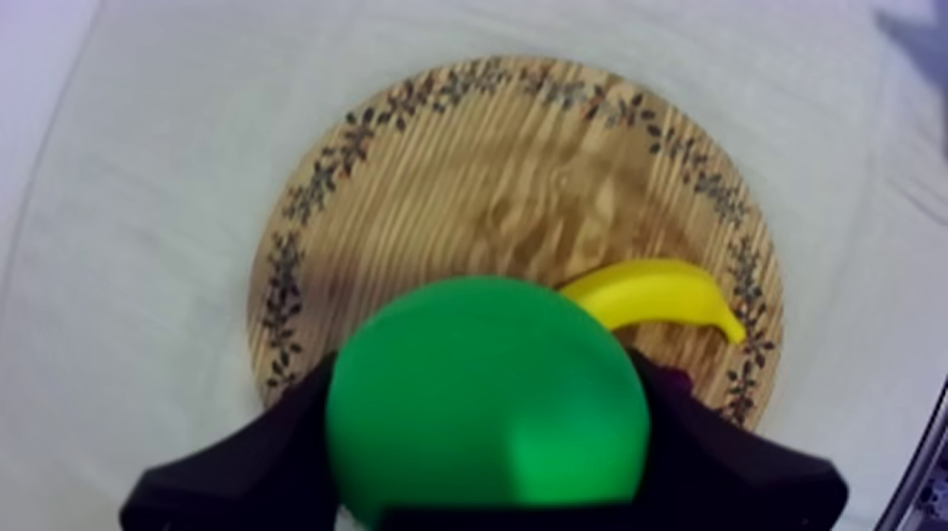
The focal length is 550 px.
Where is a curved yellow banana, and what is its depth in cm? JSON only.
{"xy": [639, 290], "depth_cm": 28.1}
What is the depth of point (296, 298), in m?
0.32
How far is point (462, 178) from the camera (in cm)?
31.6
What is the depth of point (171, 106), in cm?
32.5
